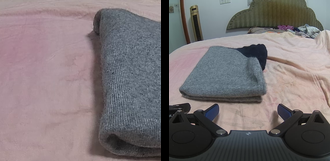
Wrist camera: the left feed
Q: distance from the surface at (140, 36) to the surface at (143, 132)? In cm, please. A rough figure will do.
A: 13 cm
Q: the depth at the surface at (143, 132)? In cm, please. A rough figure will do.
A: 15 cm
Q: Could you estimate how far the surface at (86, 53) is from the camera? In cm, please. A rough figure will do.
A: 32 cm
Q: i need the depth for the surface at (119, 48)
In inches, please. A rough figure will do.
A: 9 in
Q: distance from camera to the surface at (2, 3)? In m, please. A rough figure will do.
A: 0.64 m
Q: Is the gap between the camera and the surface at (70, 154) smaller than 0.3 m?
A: yes
